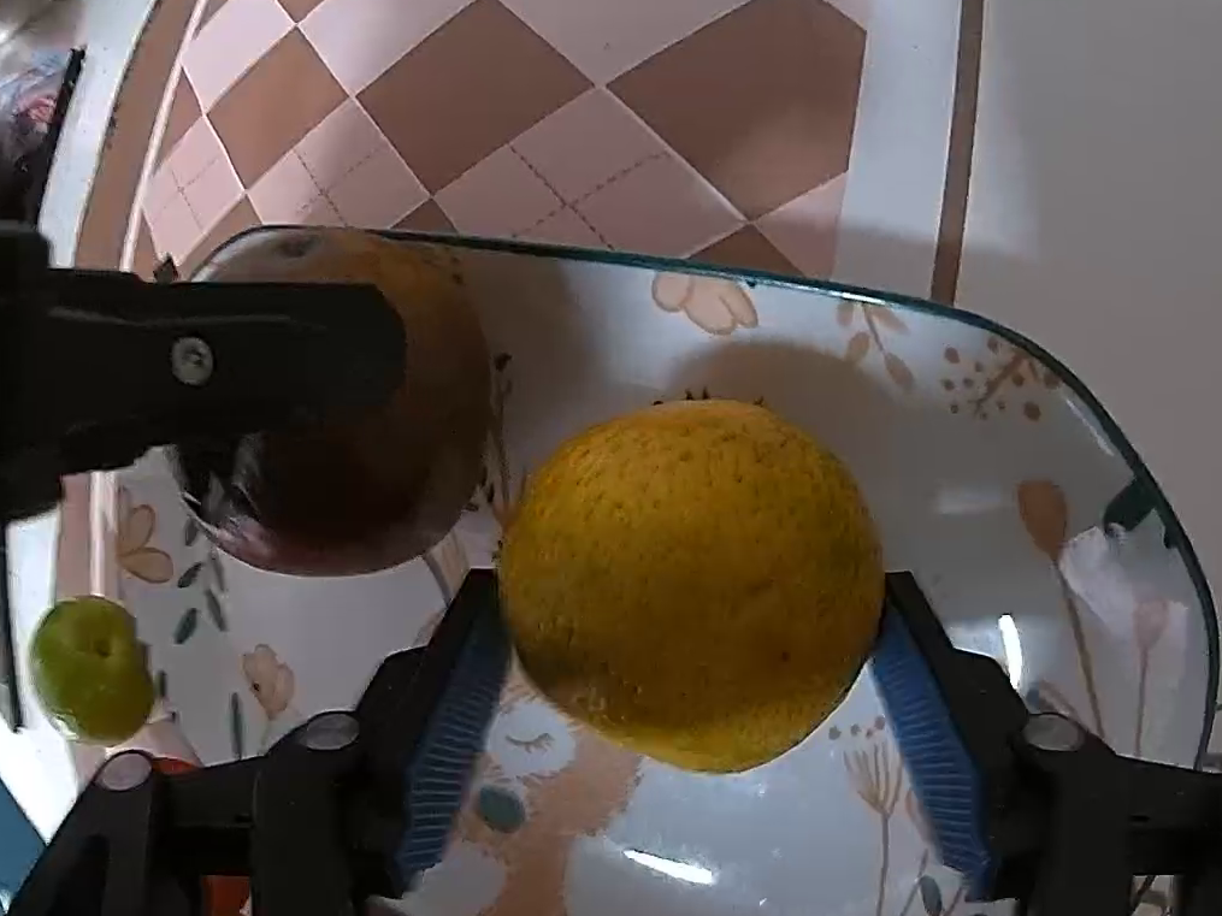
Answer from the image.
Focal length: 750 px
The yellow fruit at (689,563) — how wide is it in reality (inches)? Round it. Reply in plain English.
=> The width of the yellow fruit at (689,563) is 2 inches.
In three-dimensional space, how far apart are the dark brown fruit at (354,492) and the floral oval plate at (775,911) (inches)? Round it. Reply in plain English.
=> The floral oval plate at (775,911) lies at a distance from the dark brown fruit at (354,492) of about 5 inches.
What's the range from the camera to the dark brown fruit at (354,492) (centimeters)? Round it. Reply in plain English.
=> The estimated depth of the dark brown fruit at (354,492) from the camera is 11 centimeters.
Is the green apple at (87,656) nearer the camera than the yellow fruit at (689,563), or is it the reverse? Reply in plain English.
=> Between the green apple at (87,656) and the yellow fruit at (689,563), the one closer to the camera is the yellow fruit.
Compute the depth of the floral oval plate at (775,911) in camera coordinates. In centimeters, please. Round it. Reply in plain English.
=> The floral oval plate at (775,911) appears at a camera distance of 13 centimeters.
